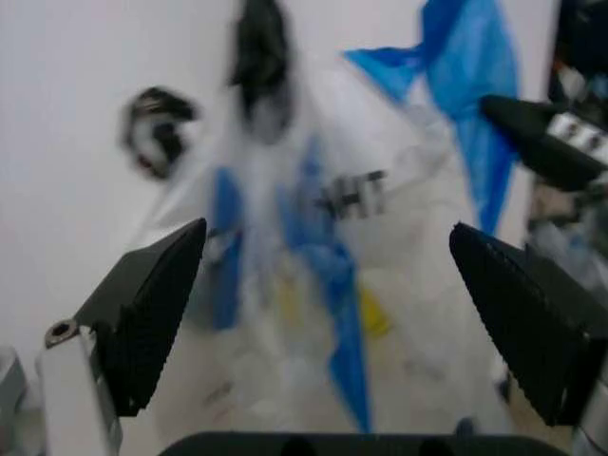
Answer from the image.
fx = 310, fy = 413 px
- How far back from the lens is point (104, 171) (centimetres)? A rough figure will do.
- 26 centimetres.
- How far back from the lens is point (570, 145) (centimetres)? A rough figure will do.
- 16 centimetres.
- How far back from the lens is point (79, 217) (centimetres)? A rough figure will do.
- 26 centimetres.
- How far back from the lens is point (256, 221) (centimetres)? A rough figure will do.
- 33 centimetres.
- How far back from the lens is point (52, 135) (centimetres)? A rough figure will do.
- 24 centimetres.
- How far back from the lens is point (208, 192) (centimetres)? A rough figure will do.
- 30 centimetres.
